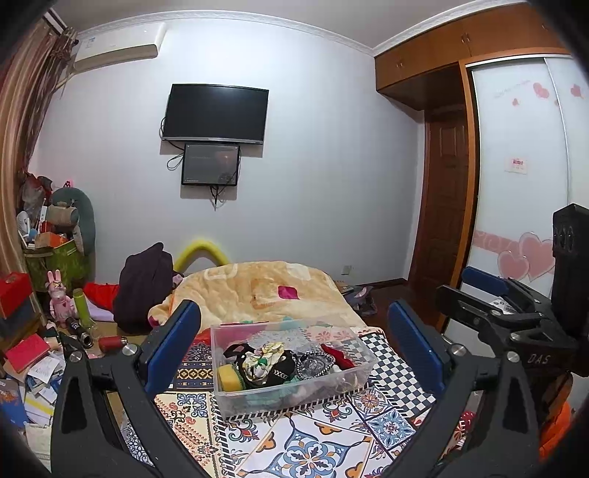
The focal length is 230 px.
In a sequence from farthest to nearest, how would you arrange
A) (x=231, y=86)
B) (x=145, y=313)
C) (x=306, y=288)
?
(x=231, y=86) > (x=306, y=288) > (x=145, y=313)

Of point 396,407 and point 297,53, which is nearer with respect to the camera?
point 396,407

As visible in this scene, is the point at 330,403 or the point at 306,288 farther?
the point at 306,288

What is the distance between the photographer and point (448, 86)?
128.1cm

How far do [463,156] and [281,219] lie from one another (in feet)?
5.990

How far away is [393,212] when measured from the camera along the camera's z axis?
2.176 meters

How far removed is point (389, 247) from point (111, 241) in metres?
2.580

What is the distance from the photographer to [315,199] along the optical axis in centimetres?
183.4

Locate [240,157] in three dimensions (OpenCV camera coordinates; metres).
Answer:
(-0.396, -0.586, 1.552)

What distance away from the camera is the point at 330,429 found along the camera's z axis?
24.6 cm

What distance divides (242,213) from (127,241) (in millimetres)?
936

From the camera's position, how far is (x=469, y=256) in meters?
1.140

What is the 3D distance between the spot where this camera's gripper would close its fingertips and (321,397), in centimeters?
29.0

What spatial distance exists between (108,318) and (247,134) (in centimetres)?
143.0

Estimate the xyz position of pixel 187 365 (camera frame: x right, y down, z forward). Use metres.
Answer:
(-0.207, 0.246, 0.348)

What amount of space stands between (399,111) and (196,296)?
2469mm

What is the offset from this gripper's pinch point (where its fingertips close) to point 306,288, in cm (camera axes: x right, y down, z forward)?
(4.8, 18.8, 84.5)

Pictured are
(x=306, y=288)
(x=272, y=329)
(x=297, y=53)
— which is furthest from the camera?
(x=297, y=53)

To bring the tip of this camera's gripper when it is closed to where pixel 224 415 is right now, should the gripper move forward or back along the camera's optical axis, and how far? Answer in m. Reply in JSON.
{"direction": "forward", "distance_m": 0.117}

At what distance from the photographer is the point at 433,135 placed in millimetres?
1929

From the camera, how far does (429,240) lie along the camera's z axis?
2093 mm

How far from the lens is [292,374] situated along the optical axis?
0.305 m

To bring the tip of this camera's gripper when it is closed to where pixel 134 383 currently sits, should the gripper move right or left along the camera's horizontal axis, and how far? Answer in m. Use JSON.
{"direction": "left", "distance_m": 0.053}

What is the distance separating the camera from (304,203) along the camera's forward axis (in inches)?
71.19

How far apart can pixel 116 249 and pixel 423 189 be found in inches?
116.50

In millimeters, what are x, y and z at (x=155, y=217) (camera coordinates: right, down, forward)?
(-1018, -147, 1418)

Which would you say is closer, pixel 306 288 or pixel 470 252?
pixel 306 288
